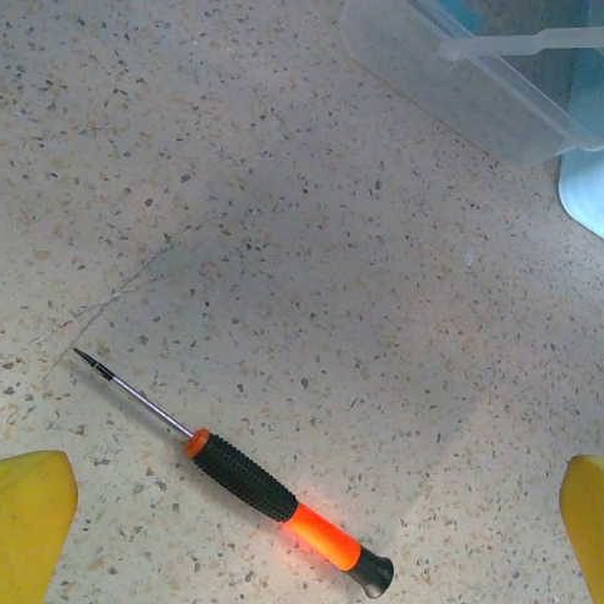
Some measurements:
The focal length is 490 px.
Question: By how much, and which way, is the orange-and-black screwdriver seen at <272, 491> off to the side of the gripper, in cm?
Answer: 1.6 cm to the left

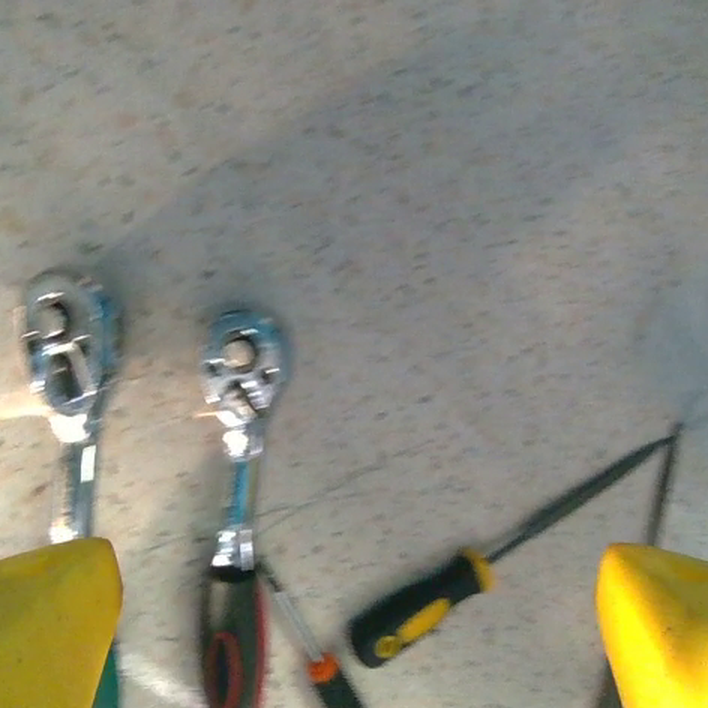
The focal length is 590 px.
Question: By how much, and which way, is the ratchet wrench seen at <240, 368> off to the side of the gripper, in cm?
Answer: 3.5 cm to the left

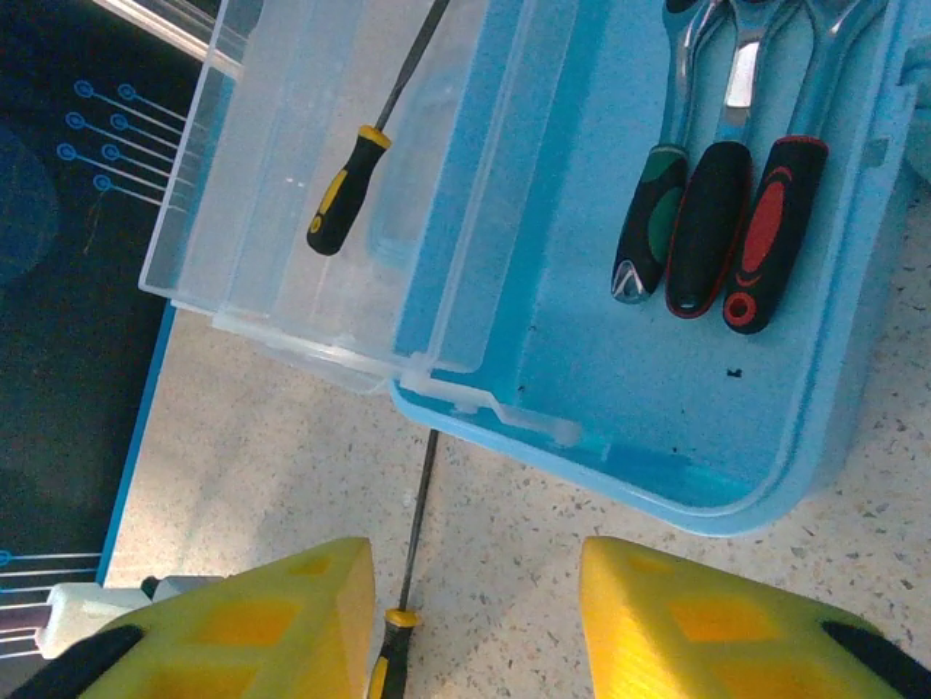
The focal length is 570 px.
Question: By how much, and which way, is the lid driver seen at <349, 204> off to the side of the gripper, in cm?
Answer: 5.6 cm to the left

